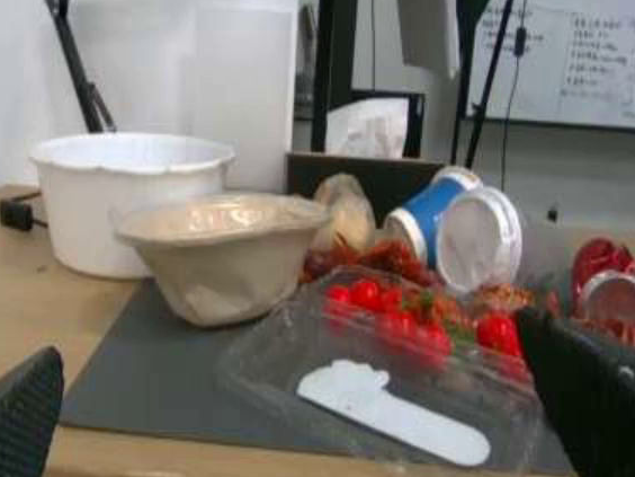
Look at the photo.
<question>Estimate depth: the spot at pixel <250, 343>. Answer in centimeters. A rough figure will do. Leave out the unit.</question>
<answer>39</answer>
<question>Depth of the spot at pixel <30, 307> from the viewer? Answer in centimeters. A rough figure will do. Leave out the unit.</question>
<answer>46</answer>
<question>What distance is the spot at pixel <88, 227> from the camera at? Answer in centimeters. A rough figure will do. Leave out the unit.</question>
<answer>53</answer>
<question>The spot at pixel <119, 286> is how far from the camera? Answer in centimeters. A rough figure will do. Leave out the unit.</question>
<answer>52</answer>
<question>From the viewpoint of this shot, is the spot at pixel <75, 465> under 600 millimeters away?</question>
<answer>Yes</answer>
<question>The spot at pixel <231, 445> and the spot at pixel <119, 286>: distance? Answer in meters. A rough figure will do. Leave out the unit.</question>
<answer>0.25</answer>
